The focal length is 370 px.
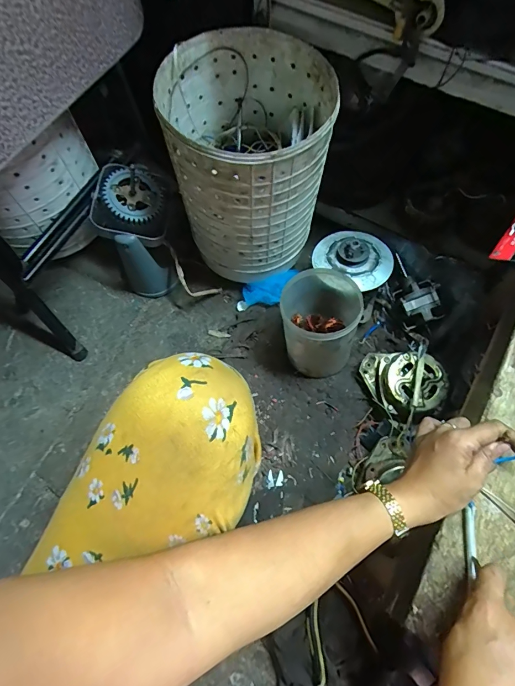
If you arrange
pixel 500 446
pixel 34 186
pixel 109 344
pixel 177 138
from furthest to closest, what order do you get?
pixel 109 344
pixel 34 186
pixel 177 138
pixel 500 446

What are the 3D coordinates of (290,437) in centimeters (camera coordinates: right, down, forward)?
(6.3, 18.0, 70.9)

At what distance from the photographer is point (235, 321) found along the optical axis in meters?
0.81

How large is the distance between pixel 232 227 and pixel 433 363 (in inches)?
16.86

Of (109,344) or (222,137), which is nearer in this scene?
(222,137)

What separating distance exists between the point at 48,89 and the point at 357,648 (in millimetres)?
928

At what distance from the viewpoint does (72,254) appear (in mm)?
829

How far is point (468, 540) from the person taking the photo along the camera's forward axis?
1.172 feet

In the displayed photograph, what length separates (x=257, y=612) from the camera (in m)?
0.27

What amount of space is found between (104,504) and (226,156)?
42.3cm

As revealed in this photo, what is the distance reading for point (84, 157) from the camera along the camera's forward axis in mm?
734

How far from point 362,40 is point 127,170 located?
0.43 meters

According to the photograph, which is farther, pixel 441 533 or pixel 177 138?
pixel 177 138

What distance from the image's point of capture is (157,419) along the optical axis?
0.26 m

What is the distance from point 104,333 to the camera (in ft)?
2.61

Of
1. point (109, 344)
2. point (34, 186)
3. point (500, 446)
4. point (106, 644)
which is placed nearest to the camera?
point (106, 644)

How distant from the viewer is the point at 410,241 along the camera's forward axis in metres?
0.78

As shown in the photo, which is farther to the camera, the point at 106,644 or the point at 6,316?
the point at 6,316

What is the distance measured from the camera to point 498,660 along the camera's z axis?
0.847 ft

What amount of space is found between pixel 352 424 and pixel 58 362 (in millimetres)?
613

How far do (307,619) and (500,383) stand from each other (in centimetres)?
44.5

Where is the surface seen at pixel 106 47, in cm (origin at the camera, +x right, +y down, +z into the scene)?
(-23.0, -45.2, 57.0)

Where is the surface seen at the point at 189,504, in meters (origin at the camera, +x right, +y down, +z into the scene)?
(-0.050, 0.117, 0.270)
